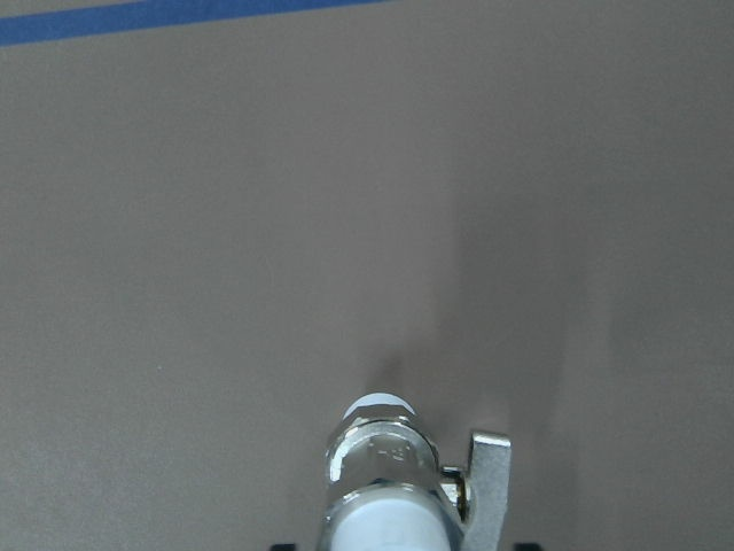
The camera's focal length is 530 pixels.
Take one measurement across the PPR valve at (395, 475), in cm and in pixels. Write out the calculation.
Physical span ≈ 6.2 cm
Opposite edges: (326, 469), (507, 486)
Apparent span = √((507 - 326)² + (486 - 469)²) = 182 px
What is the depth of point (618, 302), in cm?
22.0
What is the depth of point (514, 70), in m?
0.206
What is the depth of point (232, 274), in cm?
21.7
